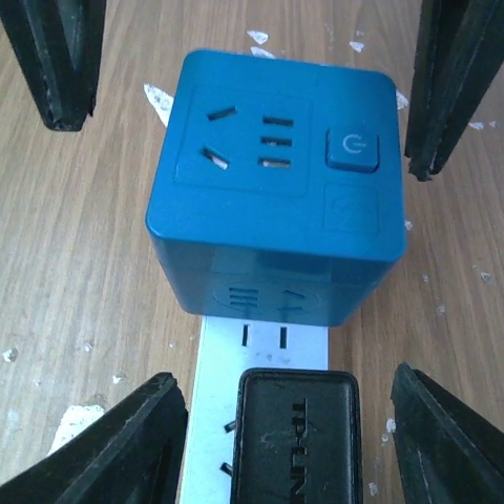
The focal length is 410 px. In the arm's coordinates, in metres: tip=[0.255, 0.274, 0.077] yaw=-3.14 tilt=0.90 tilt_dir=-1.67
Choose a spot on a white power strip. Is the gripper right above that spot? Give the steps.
White power strip: at (235, 347)
Going straight down, the gripper lands at: (289, 394)
Error right in the picture ≈ -0.013 m
Error up in the picture ≈ 0.019 m
Picture right, in the arm's axes = (cos(yaw), sin(yaw)) = (cos(-3.14), sin(-3.14)) = (-1.000, -0.002)
Picture up, in the arm's axes = (-sin(yaw), cos(yaw)) = (0.002, -1.000)
Move = error right × picture right + error up × picture up = -0.013 × (-1.000, -0.002) + 0.019 × (0.002, -1.000) = (0.013, -0.019) m
New position = tip + move = (0.255, 0.274) + (0.013, -0.019) = (0.268, 0.255) m
Length of the move = √(0.013² + (-0.019)²) = 0.023 m
Lined up (within 0.02 m)? 0.023 ≥ 0.02, so no
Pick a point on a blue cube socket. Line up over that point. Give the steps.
Blue cube socket: at (275, 217)
Going straight down, the gripper lands at: (289, 394)
Error right in the picture ≈ -0.006 m
Error up in the picture ≈ 0.036 m
Picture right, in the arm's axes = (cos(yaw), sin(yaw)) = (cos(-3.14), sin(-3.14)) = (-1.000, -0.002)
Picture up, in the arm's axes = (-sin(yaw), cos(yaw)) = (0.002, -1.000)
Move = error right × picture right + error up × picture up = -0.006 × (-1.000, -0.002) + 0.036 × (0.002, -1.000) = (0.006, -0.036) m
New position = tip + move = (0.255, 0.274) + (0.006, -0.036) = (0.261, 0.238) m
Length of the move = √(0.006² + (-0.036)²) = 0.036 m
Lined up already (within 0.02 m)? 0.036 ≥ 0.02, so no
